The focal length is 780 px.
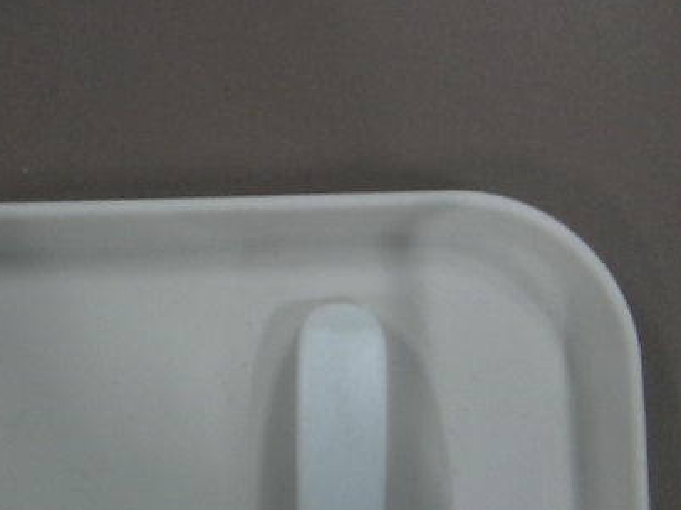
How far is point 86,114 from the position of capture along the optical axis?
0.16 meters

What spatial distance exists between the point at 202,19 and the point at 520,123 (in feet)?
0.23

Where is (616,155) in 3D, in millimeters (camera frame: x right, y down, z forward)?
(57, -21, 167)

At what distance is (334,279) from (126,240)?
4.2 centimetres

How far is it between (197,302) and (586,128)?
0.09 meters

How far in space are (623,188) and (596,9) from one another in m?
0.04

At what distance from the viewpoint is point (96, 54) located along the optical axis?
0.521 feet

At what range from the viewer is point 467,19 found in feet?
0.55

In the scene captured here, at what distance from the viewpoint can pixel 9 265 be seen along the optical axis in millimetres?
153

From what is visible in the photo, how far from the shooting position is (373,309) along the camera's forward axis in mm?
158

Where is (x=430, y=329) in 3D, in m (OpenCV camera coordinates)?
(0.018, 0.015, 0.159)

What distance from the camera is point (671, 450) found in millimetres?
163

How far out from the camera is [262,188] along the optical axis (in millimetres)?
160

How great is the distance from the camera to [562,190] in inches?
6.50

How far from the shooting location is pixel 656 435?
0.16 m

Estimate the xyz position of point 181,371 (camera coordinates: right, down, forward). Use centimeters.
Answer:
(-3.2, 2.3, 15.4)

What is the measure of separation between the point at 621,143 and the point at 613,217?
16mm

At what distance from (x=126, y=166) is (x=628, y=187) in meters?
0.10
